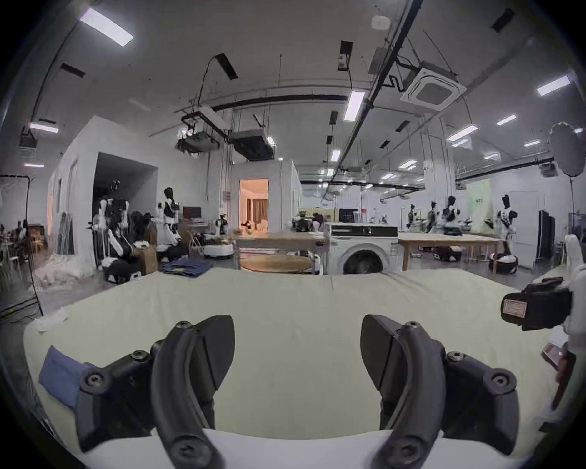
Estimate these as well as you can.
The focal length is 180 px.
Who is nearer to the camera, point (175,214) or point (267,304)?
It looks like point (267,304) is nearer.

Estimate depth: point (413,128). I need it in meters.
5.90 meters.

Estimate how far point (413,128) lies from point (293,174) in the physical scene. I need it in meters.
Around 6.03 meters.

What distance separates point (290,271) from the camera? I need it in meters.
1.52 meters, roughly.

Estimate, in the real 3D scene, the distance from point (388,133) to point (175,214). I need it in meters.
approx 9.24 meters

the camera and point (293,174) less than 14 meters apart? (yes/no)
yes

